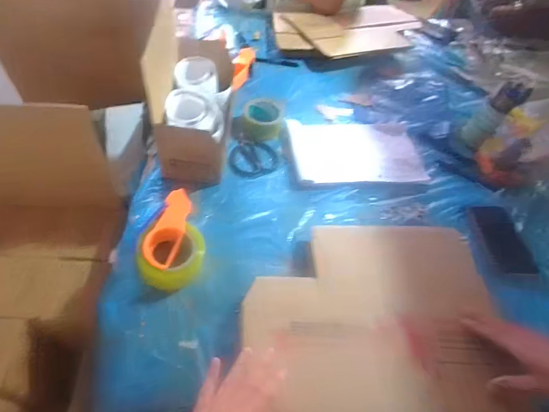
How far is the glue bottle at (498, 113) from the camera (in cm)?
78.8
